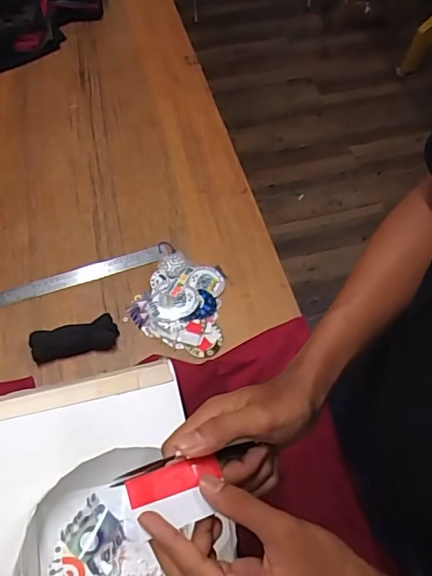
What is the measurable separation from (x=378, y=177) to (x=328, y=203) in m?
0.26

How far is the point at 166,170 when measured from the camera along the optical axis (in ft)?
3.11

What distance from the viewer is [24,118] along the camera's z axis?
1.00 metres

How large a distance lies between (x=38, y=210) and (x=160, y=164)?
24.7 centimetres

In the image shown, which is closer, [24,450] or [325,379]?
[325,379]

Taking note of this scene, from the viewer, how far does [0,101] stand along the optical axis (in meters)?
1.00

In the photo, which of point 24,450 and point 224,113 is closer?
point 24,450

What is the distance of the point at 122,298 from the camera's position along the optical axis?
2.684ft

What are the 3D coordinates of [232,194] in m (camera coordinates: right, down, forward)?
(0.031, -0.180, 0.936)

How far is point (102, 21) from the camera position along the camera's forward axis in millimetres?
1184

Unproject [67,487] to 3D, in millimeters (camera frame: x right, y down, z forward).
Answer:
(-147, 196, 501)

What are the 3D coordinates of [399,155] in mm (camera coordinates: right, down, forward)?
(765, -555, 2045)

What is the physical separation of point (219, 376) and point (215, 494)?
38.4cm

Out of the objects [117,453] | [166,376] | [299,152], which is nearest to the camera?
[117,453]

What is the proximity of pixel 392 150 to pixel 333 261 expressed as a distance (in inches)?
25.27

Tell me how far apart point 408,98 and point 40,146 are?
69.99 inches

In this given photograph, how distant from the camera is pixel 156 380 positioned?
1.934 ft

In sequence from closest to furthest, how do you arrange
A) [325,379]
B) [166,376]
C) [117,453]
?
1. [325,379]
2. [117,453]
3. [166,376]

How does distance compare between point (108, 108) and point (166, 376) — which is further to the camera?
point (108, 108)

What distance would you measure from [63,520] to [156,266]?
435 mm

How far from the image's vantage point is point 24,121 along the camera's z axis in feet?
3.26

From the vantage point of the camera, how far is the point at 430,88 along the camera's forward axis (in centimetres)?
213.6

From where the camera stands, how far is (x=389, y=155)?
2038 mm
